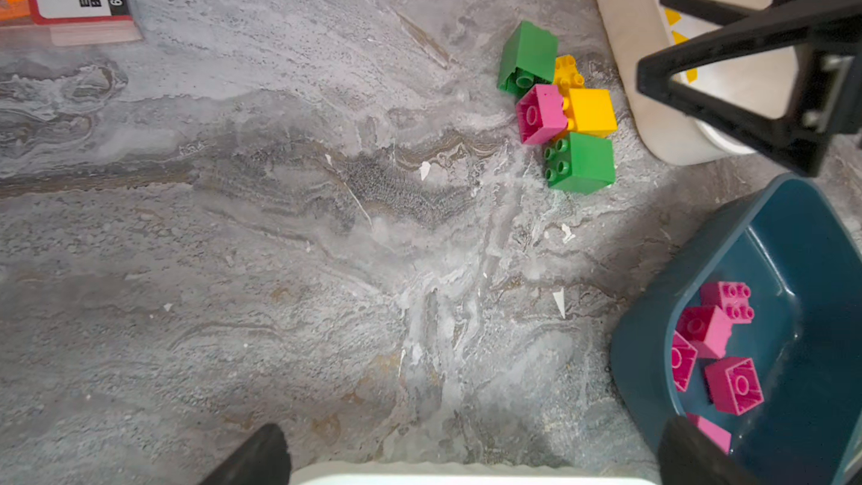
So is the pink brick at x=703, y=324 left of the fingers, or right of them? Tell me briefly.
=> Right, that's it.
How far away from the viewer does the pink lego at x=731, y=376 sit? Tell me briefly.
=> Around 12.5 inches.
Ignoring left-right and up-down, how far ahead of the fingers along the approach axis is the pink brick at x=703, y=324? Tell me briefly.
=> Approx. 6.9 inches.
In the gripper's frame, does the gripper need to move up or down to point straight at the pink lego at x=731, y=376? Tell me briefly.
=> Go down.
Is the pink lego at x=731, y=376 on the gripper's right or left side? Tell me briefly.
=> right
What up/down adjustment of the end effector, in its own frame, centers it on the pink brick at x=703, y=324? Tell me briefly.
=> You'd move 4.8 inches down.
